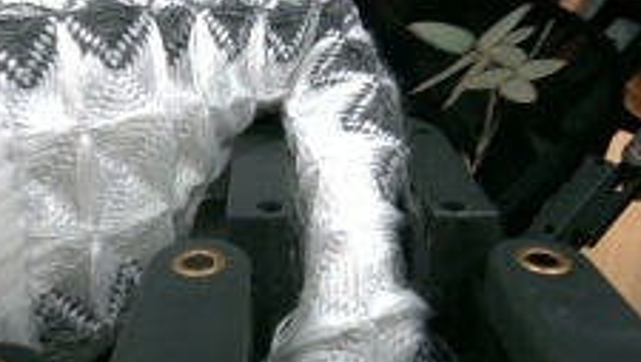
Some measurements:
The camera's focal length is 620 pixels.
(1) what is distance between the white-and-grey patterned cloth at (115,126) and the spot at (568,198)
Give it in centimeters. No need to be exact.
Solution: Around 15 cm.
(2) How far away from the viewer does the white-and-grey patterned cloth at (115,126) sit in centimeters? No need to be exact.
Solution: Around 9 cm.
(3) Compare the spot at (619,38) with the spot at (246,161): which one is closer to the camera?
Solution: The spot at (246,161).
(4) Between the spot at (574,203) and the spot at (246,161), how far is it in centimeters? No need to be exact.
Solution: Around 13 cm.
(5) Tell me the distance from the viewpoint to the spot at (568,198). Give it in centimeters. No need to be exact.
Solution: Around 19 cm.
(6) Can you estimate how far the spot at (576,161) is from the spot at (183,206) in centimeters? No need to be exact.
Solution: Around 14 cm.
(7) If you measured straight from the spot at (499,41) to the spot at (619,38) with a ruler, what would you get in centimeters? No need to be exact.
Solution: Around 9 cm.
